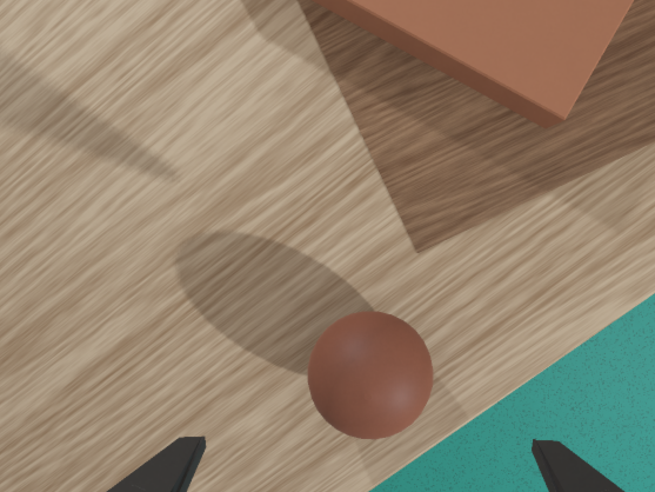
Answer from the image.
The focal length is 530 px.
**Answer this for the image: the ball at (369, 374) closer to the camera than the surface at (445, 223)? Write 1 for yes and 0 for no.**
1

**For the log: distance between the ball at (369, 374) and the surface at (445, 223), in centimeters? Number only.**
8.7

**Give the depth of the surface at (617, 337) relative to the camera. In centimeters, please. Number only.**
106.7

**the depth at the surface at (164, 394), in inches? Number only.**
11.0

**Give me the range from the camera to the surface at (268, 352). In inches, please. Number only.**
10.7

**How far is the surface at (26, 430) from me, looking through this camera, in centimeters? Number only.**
29.1

